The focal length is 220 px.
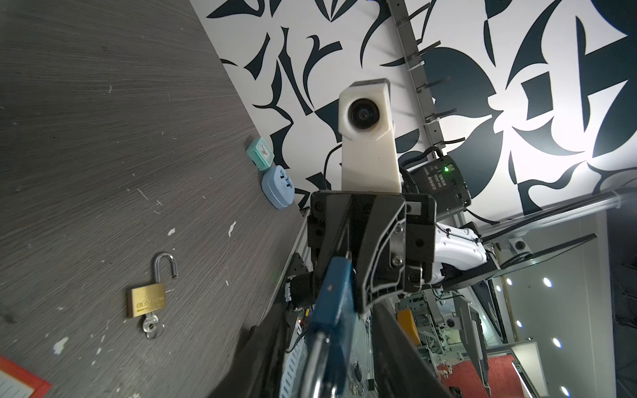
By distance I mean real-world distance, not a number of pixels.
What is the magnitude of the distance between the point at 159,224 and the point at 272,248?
0.801 ft

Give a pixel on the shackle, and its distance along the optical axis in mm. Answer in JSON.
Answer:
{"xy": [315, 365], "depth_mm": 67}

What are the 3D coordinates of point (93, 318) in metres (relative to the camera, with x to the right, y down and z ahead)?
(-0.218, 0.111, 0.207)

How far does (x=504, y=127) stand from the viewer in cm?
60.3

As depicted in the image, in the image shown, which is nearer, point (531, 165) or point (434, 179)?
point (434, 179)

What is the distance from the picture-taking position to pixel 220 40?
61.2 centimetres

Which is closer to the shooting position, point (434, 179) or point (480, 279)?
point (434, 179)

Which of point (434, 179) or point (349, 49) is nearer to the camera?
point (434, 179)

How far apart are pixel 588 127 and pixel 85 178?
101.1 centimetres

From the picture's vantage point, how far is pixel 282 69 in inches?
24.47

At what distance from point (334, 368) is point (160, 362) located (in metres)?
0.28

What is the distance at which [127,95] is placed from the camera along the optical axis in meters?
0.31

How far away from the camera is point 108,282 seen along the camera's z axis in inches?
8.92

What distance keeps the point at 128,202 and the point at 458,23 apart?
0.73 metres

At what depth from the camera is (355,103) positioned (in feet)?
0.49

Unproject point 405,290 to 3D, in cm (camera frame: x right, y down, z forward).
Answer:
(5.8, 6.9, 16.3)

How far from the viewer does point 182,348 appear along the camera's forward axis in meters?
0.27

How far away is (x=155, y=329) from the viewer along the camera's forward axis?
9.80 inches
